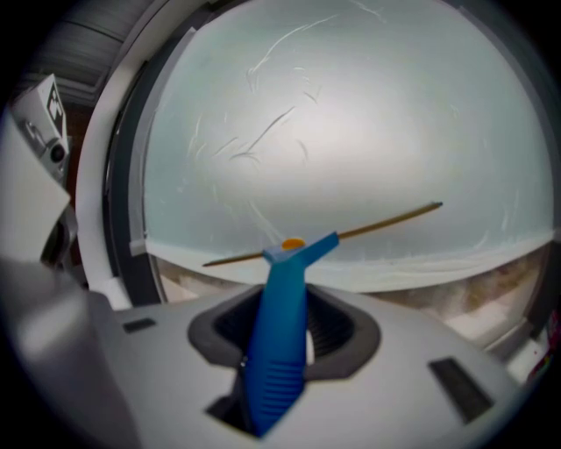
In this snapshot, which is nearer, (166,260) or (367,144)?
(367,144)

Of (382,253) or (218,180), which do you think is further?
(218,180)

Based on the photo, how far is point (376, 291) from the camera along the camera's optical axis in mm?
145

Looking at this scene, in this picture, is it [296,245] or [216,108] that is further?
[216,108]

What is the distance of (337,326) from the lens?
0.200 feet

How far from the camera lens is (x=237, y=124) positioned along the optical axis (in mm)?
186

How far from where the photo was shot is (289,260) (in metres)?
0.103

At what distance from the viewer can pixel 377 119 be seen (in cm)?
12.2

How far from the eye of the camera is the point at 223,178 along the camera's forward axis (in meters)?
0.202

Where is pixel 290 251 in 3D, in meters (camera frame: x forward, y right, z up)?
(0.117, 0.007, -0.027)

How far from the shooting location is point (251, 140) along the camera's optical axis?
180mm

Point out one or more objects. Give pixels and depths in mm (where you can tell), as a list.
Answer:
- blade (377, 225): 139 mm
- blue handle (279, 342)

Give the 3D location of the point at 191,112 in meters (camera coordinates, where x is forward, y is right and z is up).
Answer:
(0.224, -0.221, 0.262)

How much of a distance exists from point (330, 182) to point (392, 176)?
0.257ft

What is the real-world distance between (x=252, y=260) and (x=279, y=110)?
23.0 centimetres

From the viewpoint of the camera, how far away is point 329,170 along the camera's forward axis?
0.151 metres

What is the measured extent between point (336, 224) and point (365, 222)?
1.40 inches
